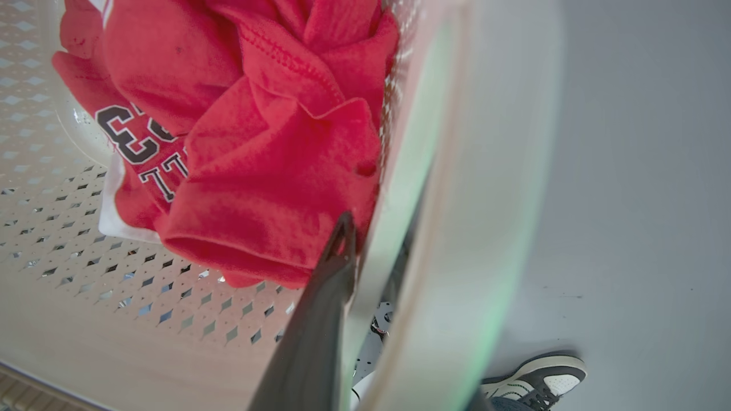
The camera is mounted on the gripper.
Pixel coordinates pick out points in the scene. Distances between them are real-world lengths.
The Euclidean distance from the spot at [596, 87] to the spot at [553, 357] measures 51cm.
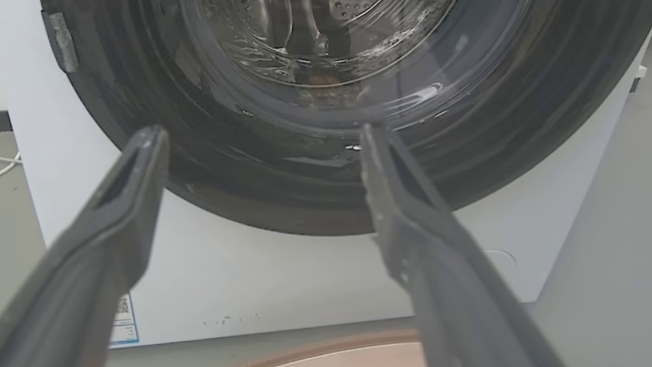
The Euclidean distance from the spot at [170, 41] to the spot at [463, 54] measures 28cm.
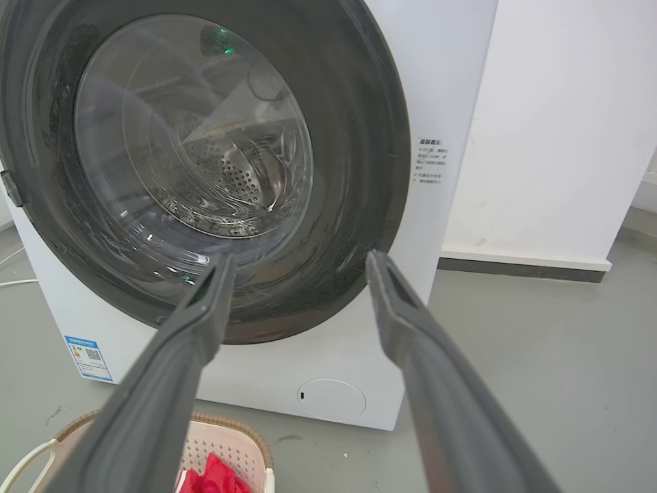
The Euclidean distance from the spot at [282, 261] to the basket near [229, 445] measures 28cm.
